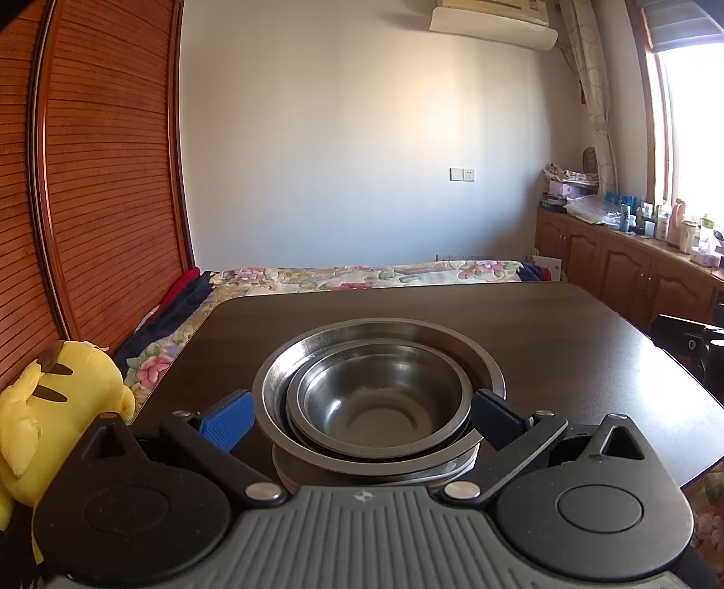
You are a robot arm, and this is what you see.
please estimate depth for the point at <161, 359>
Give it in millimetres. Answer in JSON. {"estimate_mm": 744}
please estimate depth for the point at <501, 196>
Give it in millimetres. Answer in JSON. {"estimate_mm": 2076}
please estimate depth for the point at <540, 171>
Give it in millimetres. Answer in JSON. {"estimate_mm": 1987}
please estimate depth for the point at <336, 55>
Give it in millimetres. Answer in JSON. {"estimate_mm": 1682}
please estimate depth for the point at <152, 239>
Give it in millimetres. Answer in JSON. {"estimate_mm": 986}
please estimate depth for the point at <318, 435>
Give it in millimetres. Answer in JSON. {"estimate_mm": 185}
